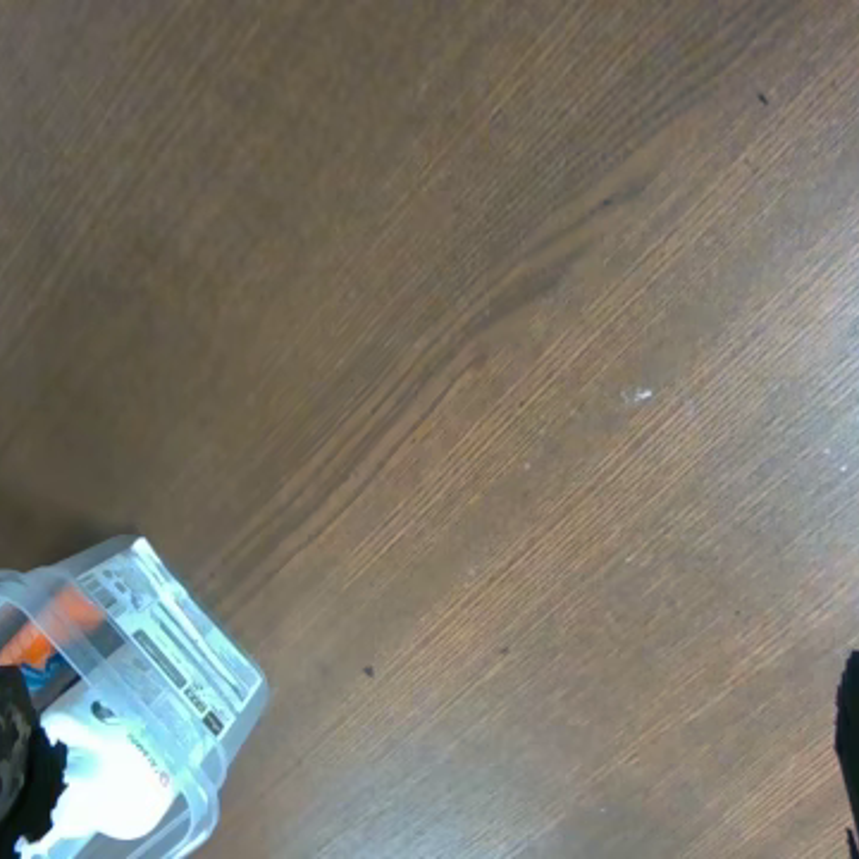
[request] Is the gap between the fingertips and the container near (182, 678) smaller than 60 cm? Yes or no?
[reply] yes
